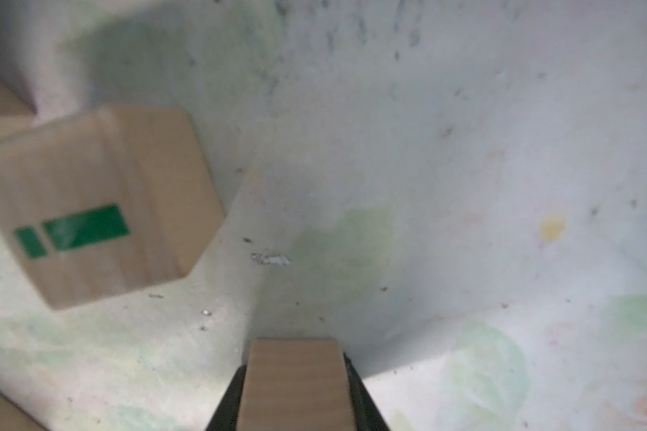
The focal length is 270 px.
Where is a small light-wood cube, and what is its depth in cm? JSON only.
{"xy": [297, 411], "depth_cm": 7.0}
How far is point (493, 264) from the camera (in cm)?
8.2
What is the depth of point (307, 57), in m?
0.064
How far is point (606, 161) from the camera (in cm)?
7.1
